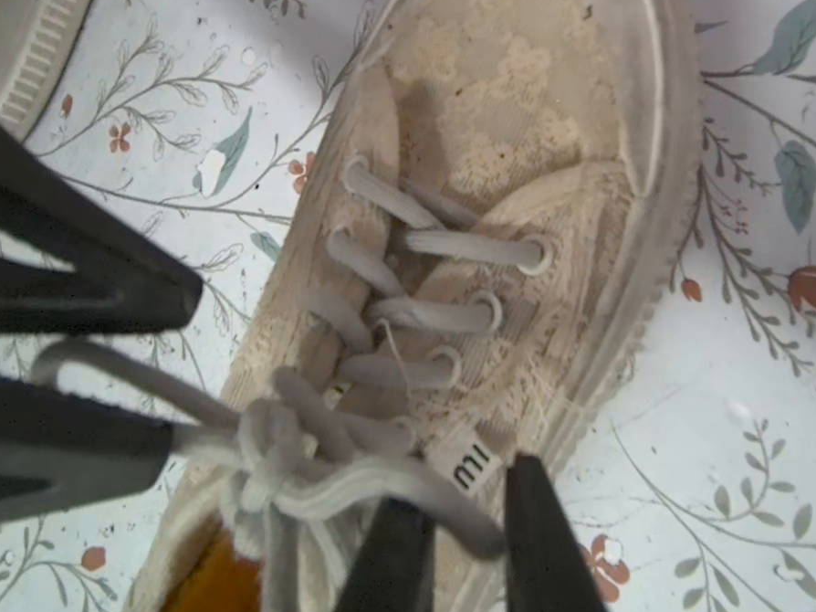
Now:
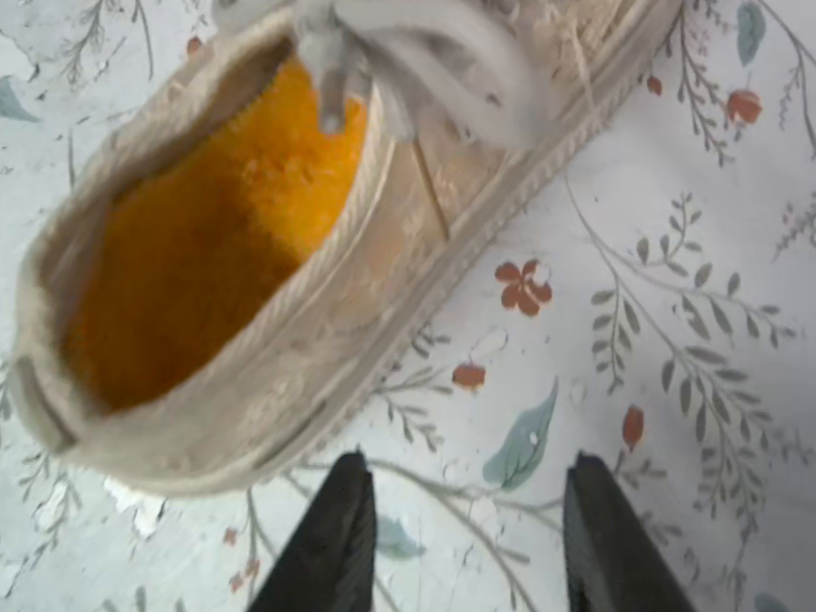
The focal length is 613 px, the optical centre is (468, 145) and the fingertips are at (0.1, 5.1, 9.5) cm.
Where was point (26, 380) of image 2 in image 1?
out of view
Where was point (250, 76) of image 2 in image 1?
[197, 552]
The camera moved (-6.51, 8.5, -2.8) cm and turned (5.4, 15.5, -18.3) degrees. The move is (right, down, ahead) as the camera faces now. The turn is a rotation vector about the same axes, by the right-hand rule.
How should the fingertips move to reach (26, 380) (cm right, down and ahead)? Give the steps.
In image 1: out of view, so can't triangulate
Depth: about 9.9 cm
Right of the camera: about -7.2 cm
Down from the camera: about 3.5 cm
Offset = (right, down, depth) - fingertips = (-7.2, 3.5, 9.9) - (0.1, 5.1, 9.5) = (-7.3, -1.6, 0.4) cm
Would closing now pinch that exact spot? no
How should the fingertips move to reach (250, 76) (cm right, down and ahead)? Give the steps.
In image 1: (197, 552)
Lens distortion: small
With the camera's turn undone = (197, 552) rotated by (-5.4, -15.5, 18.3) degrees = (-239, 575)
Parallax in y = 575 - 76 = 499 px
Pixels from centre = 575 - 145 = 430 px
Depth = (focal length * move down - pixels from centre * move ahead) / parallax = (613 * 8.5 - 430 * (-2.8)) / 499 = (5210.5 - (-1204)) / 499 = 6414.5 / 499 = 12.9 cm
Right of the camera = (x - centre x) * depth / focal length = (250 - 468) * 12.9 / 613 = -4.6 cm
Down from the camera = (y - centre y) * depth / focal length = (76 - 145) * 12.9 / 613 = -1.5 cm
Offset = (right, down, depth) - fingertips = (-4.6, -1.5, 12.9) - (0.1, 5.1, 9.5) = (-4.7, -6.6, 3.4) cm
Would closing now pinch that exact spot? no
